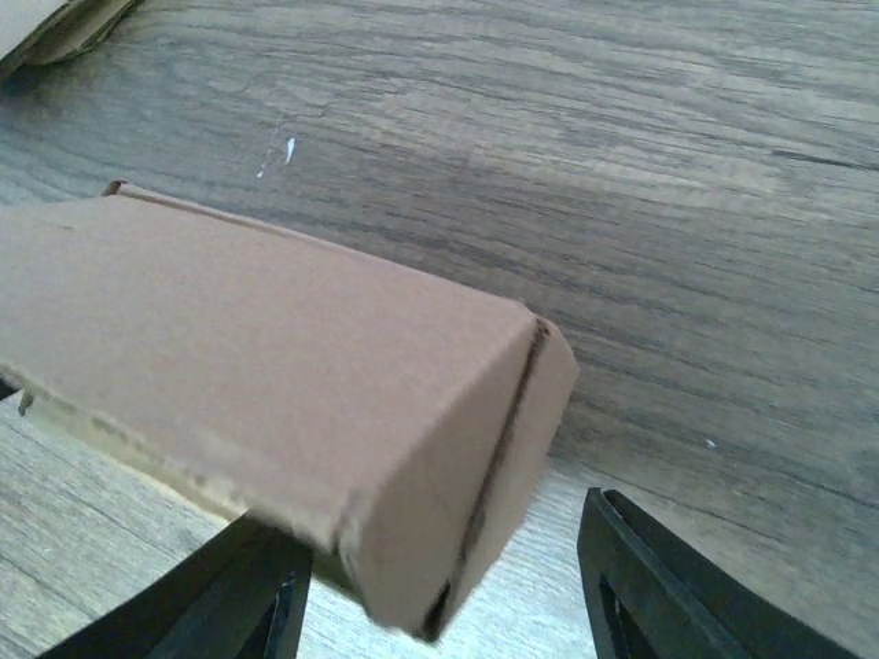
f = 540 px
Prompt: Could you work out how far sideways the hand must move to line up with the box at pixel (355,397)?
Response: Left: 0.013 meters.

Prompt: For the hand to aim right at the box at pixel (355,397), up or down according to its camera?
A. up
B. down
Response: A

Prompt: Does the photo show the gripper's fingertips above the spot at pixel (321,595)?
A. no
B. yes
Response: B

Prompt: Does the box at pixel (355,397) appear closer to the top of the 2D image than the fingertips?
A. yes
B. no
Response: A

